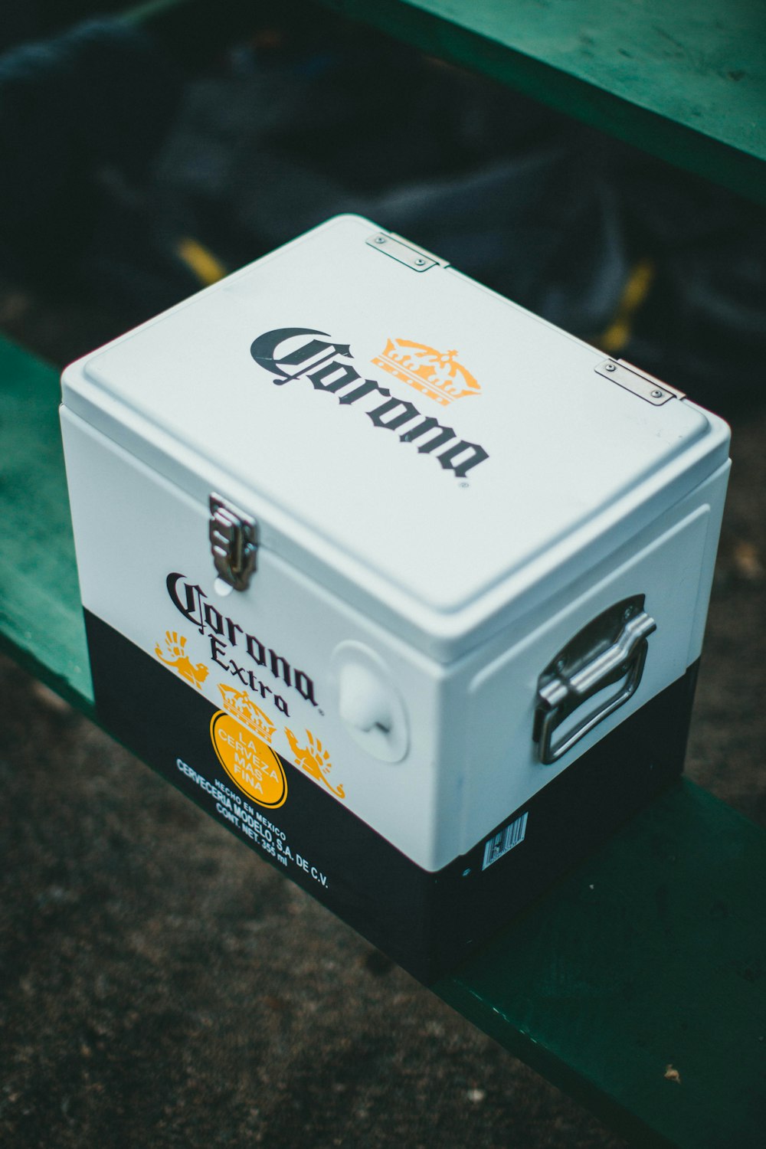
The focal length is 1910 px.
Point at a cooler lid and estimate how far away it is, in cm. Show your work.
Position in the image: (400, 427)
Opposite edges: (78, 363), (680, 496)
Size in pixels = sqrt((680 - 78)^2 + (496 - 363)^2) = 617 px
Actual size ≈ 35.1 cm
Distance = focal length * actual size / size in pixels = 1910 * 35.1 / 617 = 108.7 cm
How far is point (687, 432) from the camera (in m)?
1.083
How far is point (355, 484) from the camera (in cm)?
104.9
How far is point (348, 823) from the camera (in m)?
1.118
